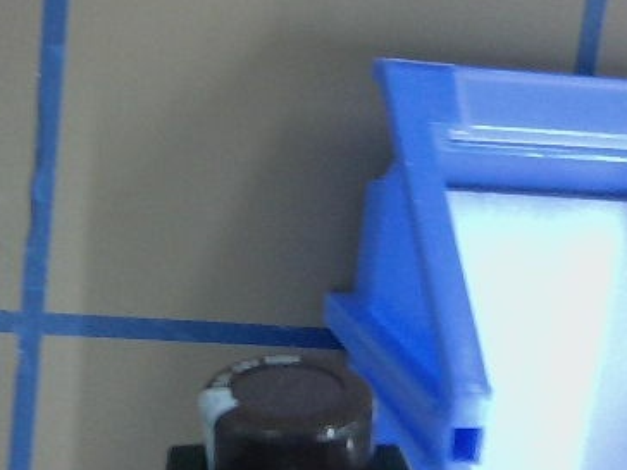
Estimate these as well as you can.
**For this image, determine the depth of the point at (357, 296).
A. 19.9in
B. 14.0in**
B

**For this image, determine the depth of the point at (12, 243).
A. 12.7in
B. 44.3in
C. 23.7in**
A

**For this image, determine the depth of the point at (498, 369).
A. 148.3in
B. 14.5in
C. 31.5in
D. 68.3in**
B

